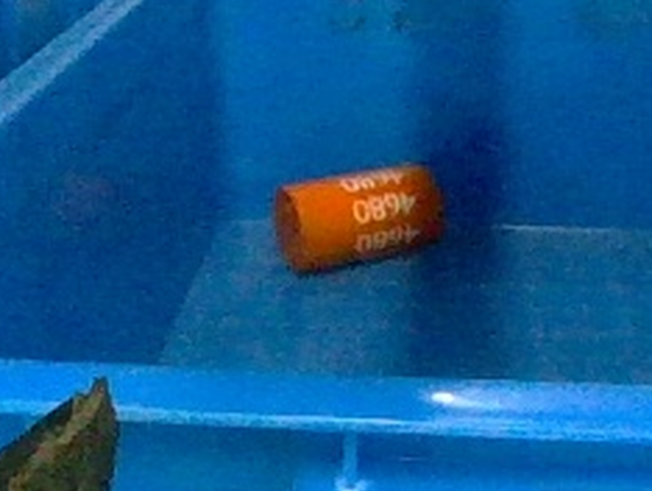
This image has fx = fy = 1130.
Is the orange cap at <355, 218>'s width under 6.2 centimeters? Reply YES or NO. YES.
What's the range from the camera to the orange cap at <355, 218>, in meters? Approx. 0.565 meters.
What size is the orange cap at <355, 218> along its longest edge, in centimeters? Approx. 8.6 centimeters.
